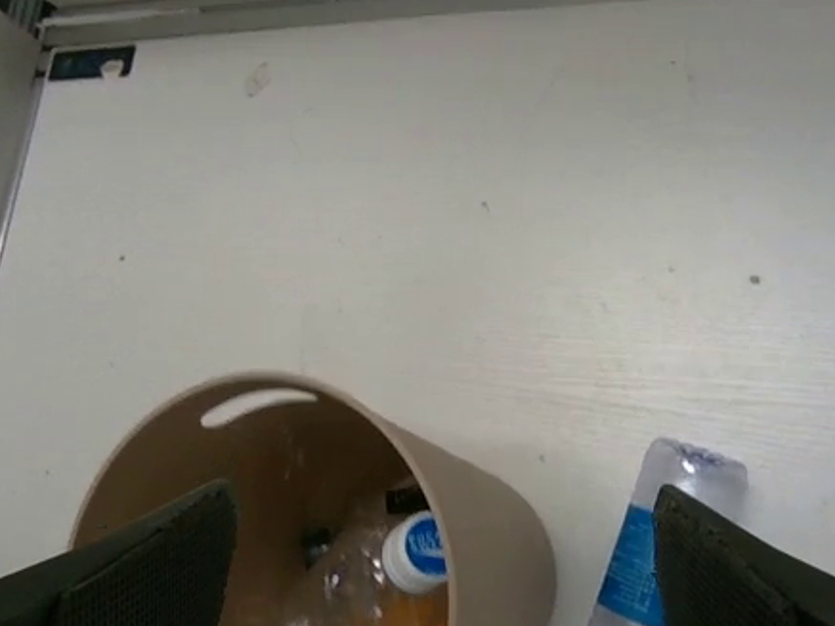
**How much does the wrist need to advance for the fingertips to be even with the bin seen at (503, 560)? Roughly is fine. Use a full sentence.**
The gripper's remaining advance to be level with the bin seen at (503, 560) is 10 cm.

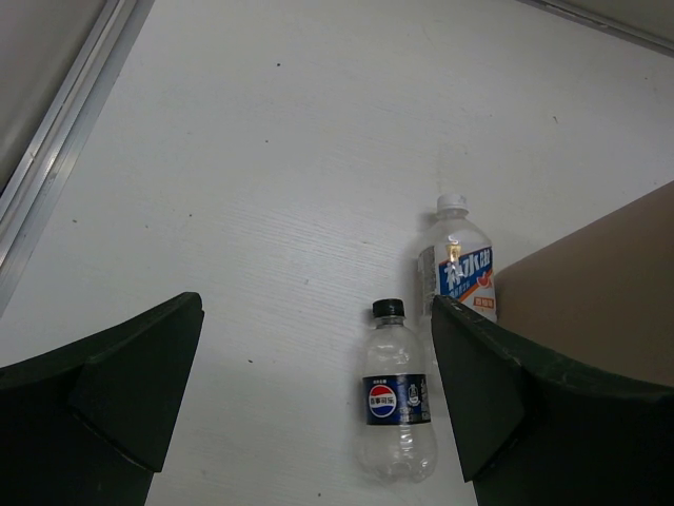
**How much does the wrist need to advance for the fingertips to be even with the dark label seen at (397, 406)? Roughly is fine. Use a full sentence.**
The gripper's remaining advance to be level with the dark label seen at (397, 406) is 4 cm.

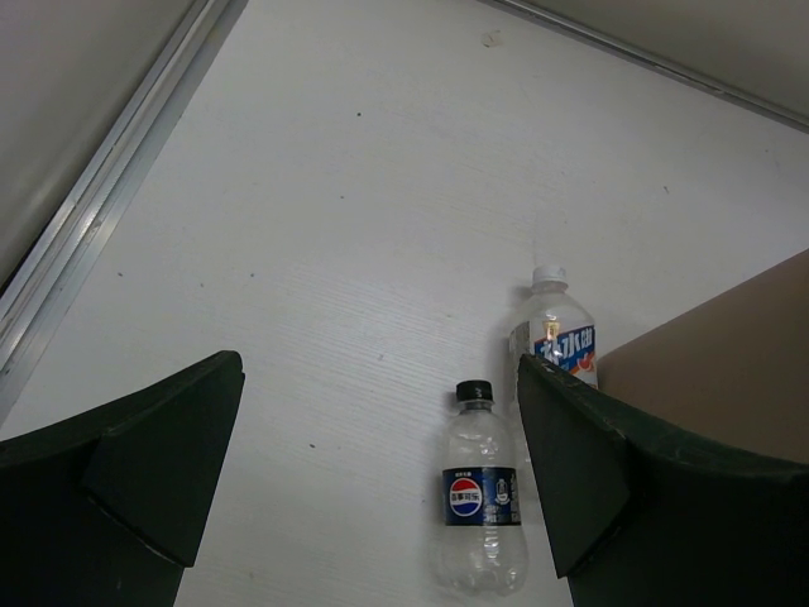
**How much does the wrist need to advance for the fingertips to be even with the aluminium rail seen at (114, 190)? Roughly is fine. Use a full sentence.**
The gripper's remaining advance to be level with the aluminium rail seen at (114, 190) is 29 cm.

